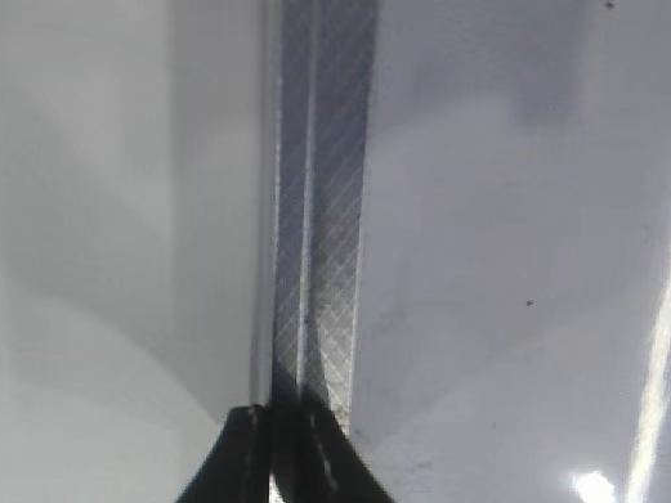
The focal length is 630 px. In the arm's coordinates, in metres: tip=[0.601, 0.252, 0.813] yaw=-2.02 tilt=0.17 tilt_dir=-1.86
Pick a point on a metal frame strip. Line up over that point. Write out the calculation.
Metal frame strip: pixel (323, 257)
Where the gripper would land: (278, 456)
Offset right in the image ≈ 0.006 m
Offset up in the image ≈ 0.042 m
Image right, in the arm's axes = (cos(yaw), sin(yaw)) = (cos(-2.02), sin(-2.02)) = (-0.434, -0.901)
Image up, in the arm's axes = (-sin(yaw), cos(yaw)) = (0.901, -0.434)
Move = offset right × image right + offset up × image up = 0.006 × (-0.434, -0.901) + 0.042 × (0.901, -0.434) = (0.035, -0.024) m
Goal = tip + move = (0.601, 0.252) + (0.035, -0.024) = (0.636, 0.228) m
Length of the move = √(0.035² + (-0.024)²) = 0.042 m
Lined up before moving (within 0.02 m)? 0.042 ≥ 0.02, so no
